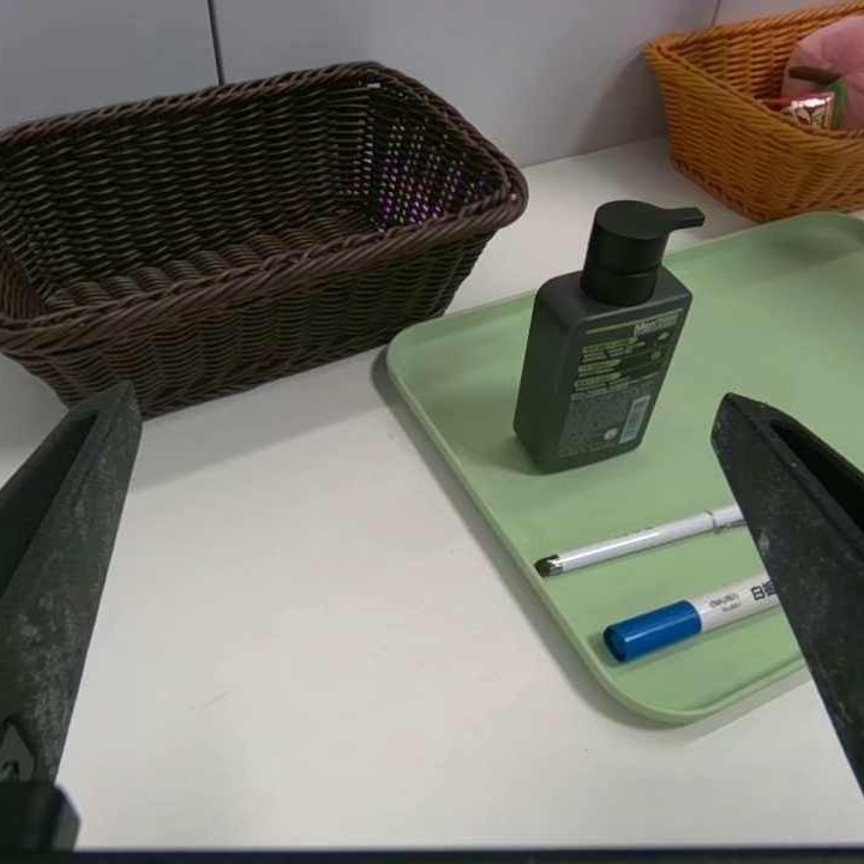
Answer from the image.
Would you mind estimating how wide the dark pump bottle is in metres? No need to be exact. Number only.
0.07
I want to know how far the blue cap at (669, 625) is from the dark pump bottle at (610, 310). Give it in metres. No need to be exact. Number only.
0.14
